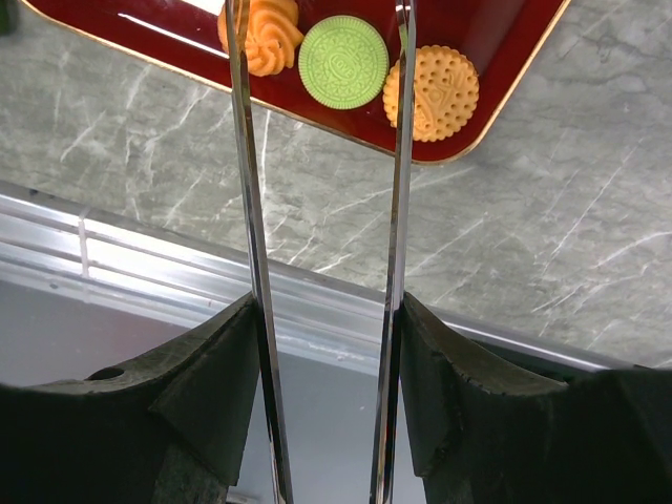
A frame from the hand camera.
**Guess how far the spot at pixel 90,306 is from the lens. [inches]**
13.5 inches

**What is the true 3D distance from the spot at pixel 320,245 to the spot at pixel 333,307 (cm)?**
6.3 centimetres

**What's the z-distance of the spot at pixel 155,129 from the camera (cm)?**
24.3 centimetres

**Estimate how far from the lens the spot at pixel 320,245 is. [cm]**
29.1 centimetres

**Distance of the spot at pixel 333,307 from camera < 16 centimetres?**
No

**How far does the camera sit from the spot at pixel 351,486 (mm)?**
531 millimetres

